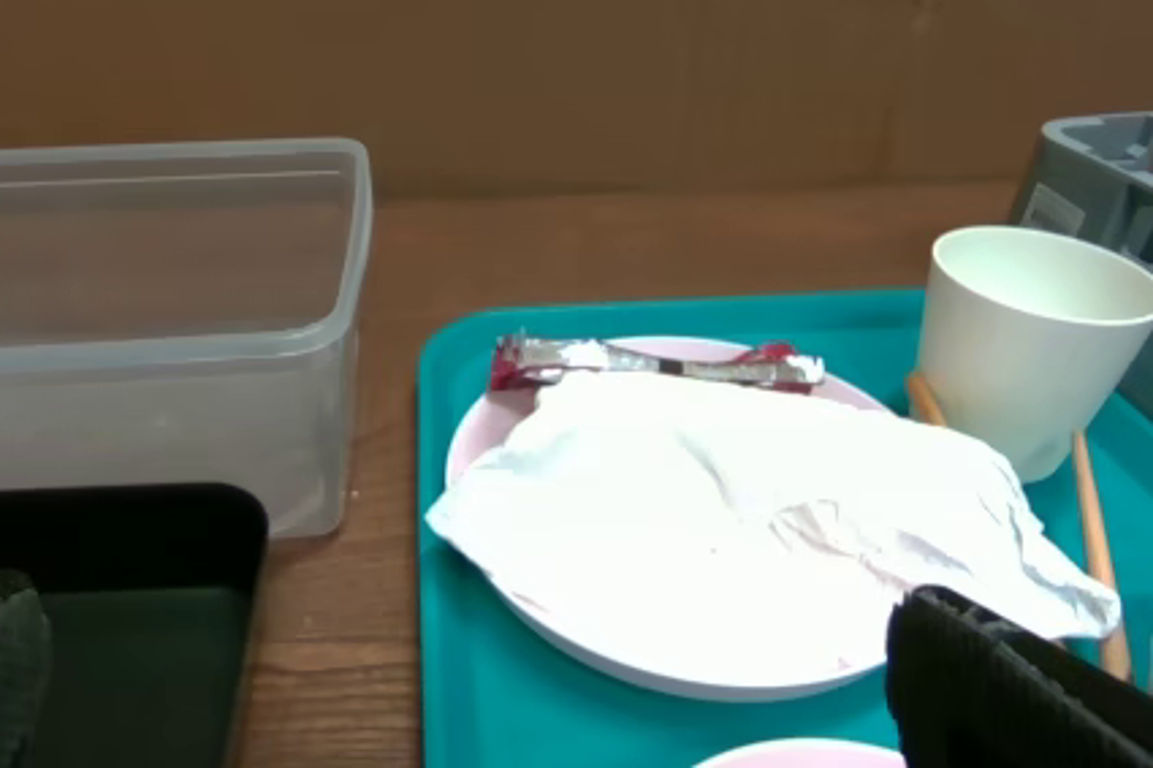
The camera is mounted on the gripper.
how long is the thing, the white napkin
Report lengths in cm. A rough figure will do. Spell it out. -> Twenty centimetres
